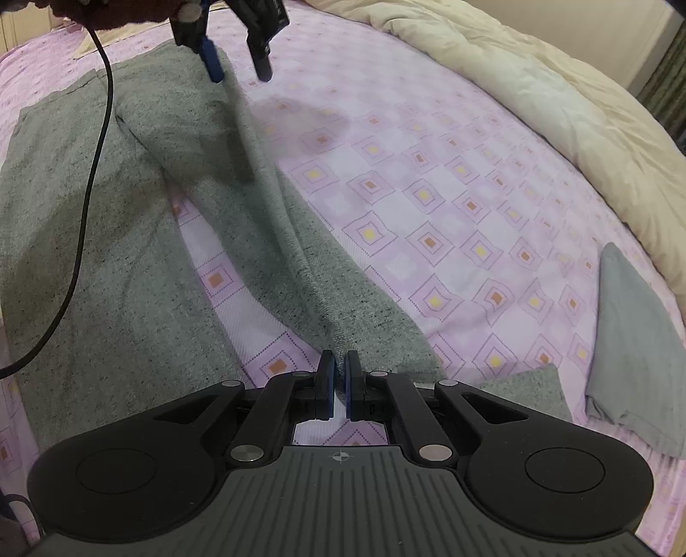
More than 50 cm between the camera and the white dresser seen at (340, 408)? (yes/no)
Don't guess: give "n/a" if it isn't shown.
n/a
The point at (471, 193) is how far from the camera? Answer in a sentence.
The camera is 31.5 cm from the point at (471, 193).
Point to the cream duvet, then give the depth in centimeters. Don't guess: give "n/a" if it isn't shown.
(535, 86), 45.3 cm
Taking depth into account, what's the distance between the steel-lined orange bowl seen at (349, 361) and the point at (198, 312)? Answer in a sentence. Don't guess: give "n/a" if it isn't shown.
n/a
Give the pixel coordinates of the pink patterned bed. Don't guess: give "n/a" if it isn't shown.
(450, 205)
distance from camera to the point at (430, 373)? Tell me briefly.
Estimated at 17.6 cm.
